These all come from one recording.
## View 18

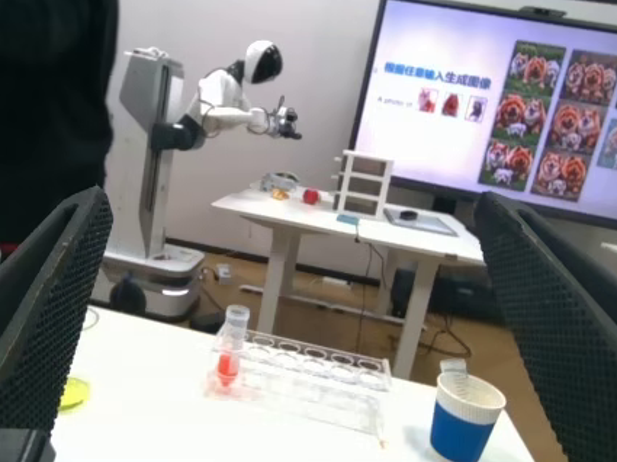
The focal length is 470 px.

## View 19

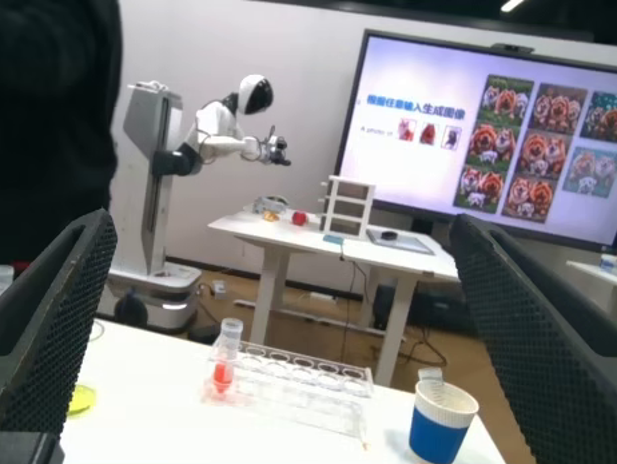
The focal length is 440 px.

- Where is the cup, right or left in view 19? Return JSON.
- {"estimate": "right"}
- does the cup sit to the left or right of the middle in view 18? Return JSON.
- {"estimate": "right"}
